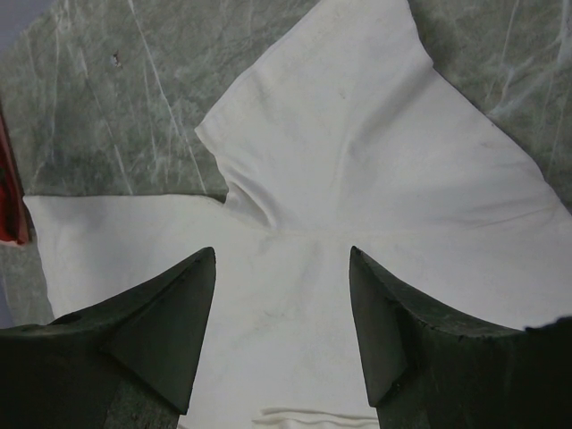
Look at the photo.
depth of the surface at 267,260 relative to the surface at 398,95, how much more roughly 8.4 centimeters
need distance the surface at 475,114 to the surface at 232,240 roughly 21.2 centimeters
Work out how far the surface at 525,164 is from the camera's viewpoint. roughly 18.8 centimeters
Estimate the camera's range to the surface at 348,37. roughly 22.3 centimeters
